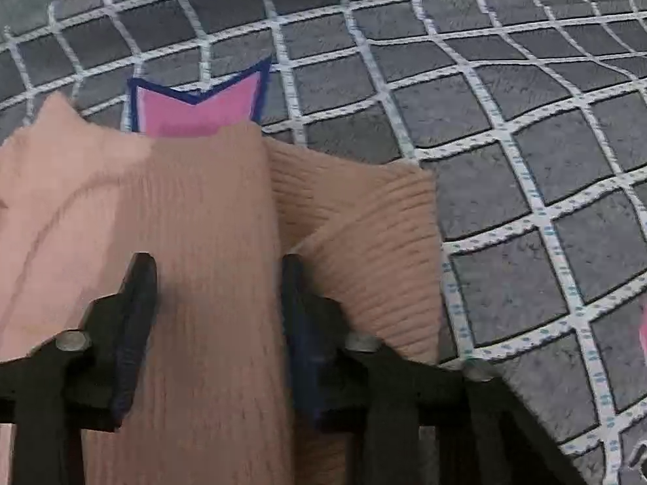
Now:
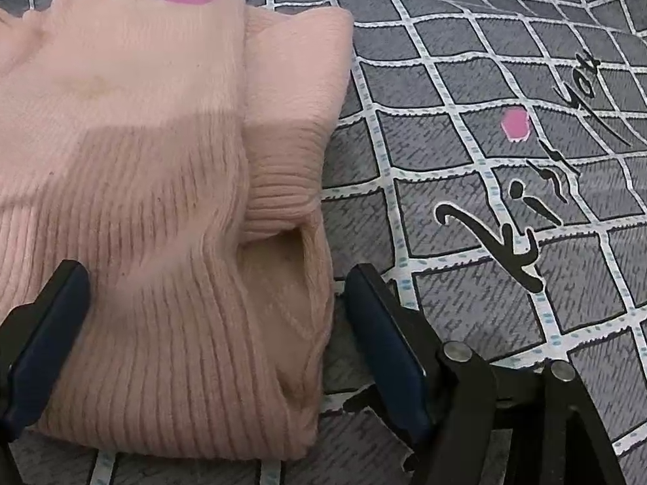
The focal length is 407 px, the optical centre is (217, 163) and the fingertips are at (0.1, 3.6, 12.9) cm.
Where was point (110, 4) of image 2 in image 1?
[72, 150]
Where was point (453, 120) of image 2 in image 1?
[580, 340]
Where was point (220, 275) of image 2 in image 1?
out of view
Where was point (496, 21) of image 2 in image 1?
[613, 103]
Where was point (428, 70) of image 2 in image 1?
[545, 238]
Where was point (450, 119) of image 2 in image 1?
[576, 339]
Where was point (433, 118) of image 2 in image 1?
[555, 345]
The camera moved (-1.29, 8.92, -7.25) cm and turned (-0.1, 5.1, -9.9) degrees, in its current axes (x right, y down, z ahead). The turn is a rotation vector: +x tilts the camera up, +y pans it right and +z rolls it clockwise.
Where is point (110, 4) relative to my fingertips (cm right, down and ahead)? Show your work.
Match in image 1: (72, 150)
Lens distortion: too large to triangulate
Depth by eye ≈ 26.2 cm
Right of the camera ≈ -7.4 cm
Down from the camera ≈ -11.2 cm
Offset = (right, down, depth) - fingertips = (-7.4, -11.2, 26.2) - (0.1, 3.6, 12.9) = (-7.5, -14.8, 13.3) cm
Would the fingertips close on that exact spot? no
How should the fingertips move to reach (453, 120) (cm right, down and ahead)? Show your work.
Match in image 1: (580, 340)
Lens distortion: too large to triangulate
Depth by eye ≈ 15.3 cm
Right of the camera ≈ 10.2 cm
Down from the camera ≈ -1.8 cm
Offset = (right, down, depth) - fingertips = (10.2, -1.8, 15.3) - (0.1, 3.6, 12.9) = (10.1, -5.4, 2.4) cm
Would the fingertips close on that exact spot? no
